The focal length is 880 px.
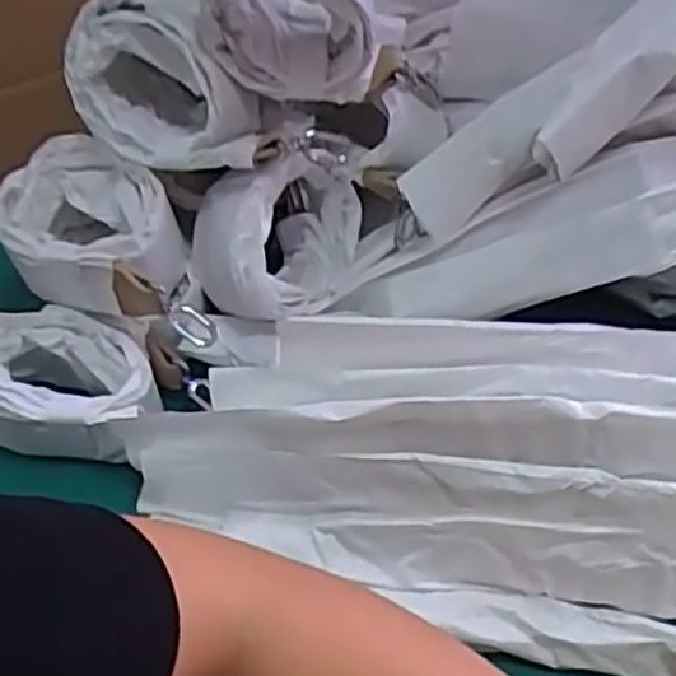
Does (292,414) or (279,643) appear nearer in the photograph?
(279,643)

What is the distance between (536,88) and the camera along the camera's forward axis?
500 millimetres

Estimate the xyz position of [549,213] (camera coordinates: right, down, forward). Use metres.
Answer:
(0.120, -0.069, 0.509)

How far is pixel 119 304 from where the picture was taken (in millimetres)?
521

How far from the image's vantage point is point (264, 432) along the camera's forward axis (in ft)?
1.505

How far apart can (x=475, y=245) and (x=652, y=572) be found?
21.7 cm

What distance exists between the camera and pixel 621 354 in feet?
1.428

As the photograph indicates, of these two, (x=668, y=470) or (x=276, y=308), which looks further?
(x=276, y=308)

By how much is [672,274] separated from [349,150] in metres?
0.212

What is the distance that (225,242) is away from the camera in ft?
1.784

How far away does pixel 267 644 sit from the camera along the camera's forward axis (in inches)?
11.46

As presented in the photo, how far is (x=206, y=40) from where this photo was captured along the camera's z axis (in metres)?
0.528

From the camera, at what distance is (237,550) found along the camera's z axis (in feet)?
1.040

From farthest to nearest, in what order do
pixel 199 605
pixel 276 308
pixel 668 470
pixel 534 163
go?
pixel 276 308 → pixel 534 163 → pixel 668 470 → pixel 199 605

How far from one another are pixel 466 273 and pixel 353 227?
9.2cm

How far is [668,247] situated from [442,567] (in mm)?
213

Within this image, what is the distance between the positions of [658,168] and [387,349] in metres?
0.188

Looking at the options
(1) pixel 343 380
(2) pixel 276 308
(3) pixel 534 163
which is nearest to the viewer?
(1) pixel 343 380

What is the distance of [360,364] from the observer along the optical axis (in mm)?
453

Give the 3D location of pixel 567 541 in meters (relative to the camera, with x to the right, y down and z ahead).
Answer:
(0.113, 0.100, 0.419)

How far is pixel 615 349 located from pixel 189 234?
0.953 ft

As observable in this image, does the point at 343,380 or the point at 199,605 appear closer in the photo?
the point at 199,605

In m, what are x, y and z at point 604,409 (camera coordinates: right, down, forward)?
(0.127, 0.034, 0.414)
